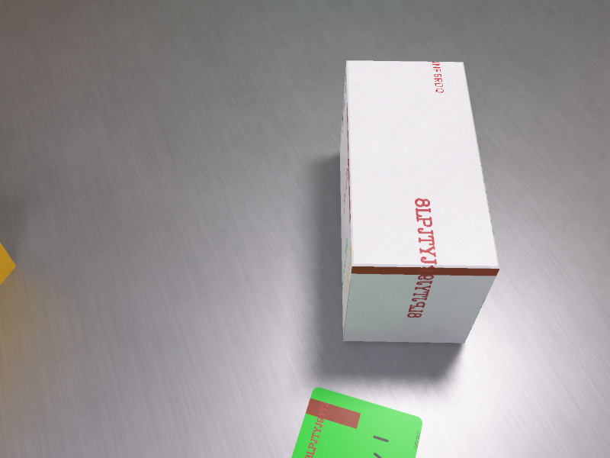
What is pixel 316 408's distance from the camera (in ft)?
1.02

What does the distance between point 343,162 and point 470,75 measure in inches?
5.65

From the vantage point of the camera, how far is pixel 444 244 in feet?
0.91

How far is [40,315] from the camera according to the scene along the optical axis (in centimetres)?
34.1

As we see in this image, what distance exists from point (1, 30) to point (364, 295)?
0.35 metres

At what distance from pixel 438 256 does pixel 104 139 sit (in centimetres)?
23.6

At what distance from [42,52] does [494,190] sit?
31.9 cm

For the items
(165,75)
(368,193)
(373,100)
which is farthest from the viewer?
(165,75)

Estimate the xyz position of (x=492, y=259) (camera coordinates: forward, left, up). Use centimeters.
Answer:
(27.4, -7.8, -1.3)

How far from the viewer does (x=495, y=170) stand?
398 mm

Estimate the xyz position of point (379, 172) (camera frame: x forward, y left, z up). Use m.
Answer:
(0.301, -0.034, 0.026)

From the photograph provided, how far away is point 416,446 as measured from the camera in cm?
30.3

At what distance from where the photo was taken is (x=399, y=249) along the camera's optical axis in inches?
10.90

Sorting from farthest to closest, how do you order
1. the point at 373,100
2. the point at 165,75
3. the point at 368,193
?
the point at 165,75
the point at 373,100
the point at 368,193

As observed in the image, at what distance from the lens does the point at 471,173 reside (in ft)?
0.99

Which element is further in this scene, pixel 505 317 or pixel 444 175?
pixel 505 317

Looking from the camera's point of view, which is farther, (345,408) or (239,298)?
(239,298)

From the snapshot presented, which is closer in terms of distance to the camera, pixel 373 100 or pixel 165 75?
pixel 373 100

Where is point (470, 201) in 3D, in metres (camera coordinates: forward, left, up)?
(0.292, -0.074, 0.012)

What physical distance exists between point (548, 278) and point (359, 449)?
14.0 centimetres

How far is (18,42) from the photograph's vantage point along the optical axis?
463mm

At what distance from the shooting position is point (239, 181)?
1.287ft

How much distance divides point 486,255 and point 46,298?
8.89 inches
